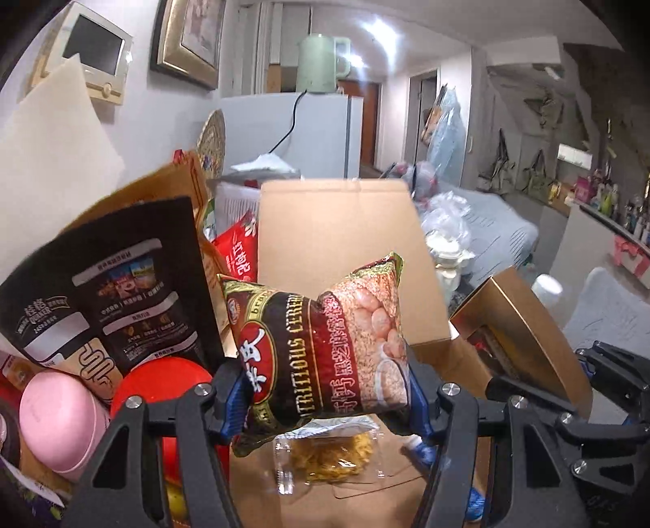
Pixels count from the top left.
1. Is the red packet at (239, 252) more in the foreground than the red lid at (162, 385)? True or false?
False.
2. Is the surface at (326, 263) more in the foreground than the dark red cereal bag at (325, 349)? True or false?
False.
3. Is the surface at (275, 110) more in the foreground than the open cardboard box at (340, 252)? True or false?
False.
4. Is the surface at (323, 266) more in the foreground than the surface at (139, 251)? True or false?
False.
